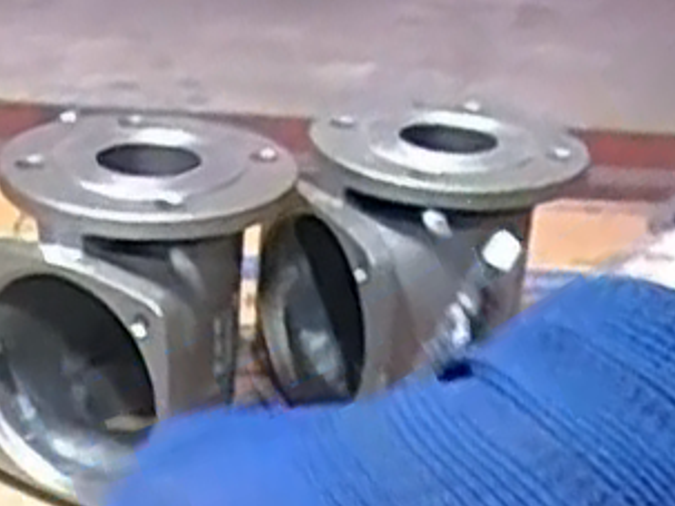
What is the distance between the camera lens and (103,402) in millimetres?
984

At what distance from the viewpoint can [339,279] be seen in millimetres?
1035

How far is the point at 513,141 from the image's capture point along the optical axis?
959 millimetres

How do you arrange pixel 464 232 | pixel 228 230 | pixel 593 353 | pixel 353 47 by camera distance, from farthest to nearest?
1. pixel 353 47
2. pixel 464 232
3. pixel 228 230
4. pixel 593 353

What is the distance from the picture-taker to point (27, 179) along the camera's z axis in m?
0.847

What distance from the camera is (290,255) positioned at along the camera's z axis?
40.50 inches

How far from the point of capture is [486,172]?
0.916 meters

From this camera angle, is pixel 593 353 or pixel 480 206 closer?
pixel 593 353

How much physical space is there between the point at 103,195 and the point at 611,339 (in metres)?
0.613

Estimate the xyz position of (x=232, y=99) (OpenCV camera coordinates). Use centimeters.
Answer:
(-16.5, -24.3, 228.4)

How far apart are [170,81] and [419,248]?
150.7 centimetres

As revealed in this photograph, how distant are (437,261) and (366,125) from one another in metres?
0.113

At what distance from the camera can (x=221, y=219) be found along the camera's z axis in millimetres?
837

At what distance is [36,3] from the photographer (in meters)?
2.864

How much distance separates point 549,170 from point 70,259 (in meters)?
0.310

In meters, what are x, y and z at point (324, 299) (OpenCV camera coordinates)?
(-0.010, 0.033, 1.032)

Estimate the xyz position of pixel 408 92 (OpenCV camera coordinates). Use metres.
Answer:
(0.117, -0.265, 2.418)

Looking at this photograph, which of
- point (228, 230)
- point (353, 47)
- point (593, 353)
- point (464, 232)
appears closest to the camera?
point (593, 353)

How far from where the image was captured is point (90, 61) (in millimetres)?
2367

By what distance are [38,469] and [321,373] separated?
22.3cm

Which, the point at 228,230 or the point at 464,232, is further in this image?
the point at 464,232

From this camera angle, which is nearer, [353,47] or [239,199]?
[239,199]

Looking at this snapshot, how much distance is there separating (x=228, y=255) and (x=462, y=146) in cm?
19.0
